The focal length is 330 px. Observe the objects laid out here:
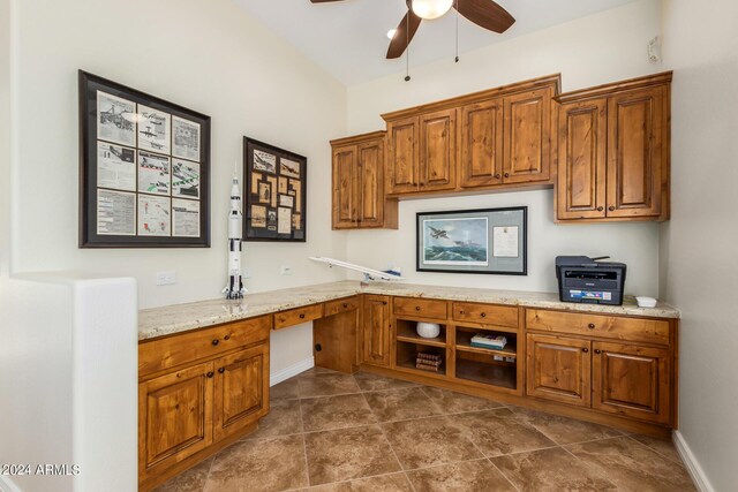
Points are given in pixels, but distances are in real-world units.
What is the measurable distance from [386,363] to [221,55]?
10.2 feet

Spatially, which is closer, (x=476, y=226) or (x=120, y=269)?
(x=120, y=269)

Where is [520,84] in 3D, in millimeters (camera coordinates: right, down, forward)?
(1285, -1368, 2764)

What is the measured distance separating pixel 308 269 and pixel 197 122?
1.75m

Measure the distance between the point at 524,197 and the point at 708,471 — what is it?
2.19 m

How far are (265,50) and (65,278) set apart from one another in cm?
261

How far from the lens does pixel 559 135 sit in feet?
8.70

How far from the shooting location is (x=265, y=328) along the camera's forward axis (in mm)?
2271

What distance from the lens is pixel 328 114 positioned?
153 inches

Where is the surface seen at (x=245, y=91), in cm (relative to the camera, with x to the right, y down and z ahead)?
(-109, -136, 286)

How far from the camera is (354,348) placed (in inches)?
131

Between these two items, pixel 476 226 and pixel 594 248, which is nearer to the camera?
pixel 594 248

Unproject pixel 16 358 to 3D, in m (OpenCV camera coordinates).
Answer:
(-1.75, 0.56, 1.62)

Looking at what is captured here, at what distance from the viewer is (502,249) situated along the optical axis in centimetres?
320

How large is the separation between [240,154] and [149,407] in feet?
6.45

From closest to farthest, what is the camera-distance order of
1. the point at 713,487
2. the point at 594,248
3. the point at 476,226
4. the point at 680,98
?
the point at 713,487
the point at 680,98
the point at 594,248
the point at 476,226

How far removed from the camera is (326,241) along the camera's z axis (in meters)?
3.85

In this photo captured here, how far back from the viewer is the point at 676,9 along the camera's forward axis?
90.3 inches

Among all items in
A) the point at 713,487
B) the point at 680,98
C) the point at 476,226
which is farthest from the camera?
the point at 476,226

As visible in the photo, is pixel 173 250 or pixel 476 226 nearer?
pixel 173 250

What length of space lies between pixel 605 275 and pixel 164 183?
318 cm

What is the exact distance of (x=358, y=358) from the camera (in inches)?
132

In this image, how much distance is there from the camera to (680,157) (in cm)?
213
